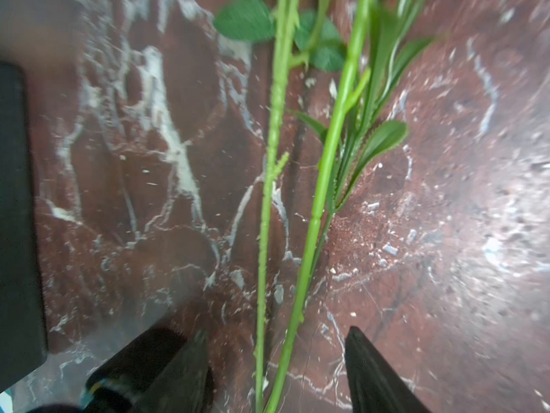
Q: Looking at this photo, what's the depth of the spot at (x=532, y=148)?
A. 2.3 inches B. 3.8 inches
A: B
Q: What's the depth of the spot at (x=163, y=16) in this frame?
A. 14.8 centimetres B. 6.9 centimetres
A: A
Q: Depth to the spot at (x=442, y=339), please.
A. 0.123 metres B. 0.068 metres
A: A
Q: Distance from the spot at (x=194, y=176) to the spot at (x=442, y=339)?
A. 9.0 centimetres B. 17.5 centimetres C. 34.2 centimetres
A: B
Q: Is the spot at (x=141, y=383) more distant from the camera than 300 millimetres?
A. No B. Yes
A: A
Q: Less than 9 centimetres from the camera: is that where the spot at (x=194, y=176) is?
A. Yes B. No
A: B
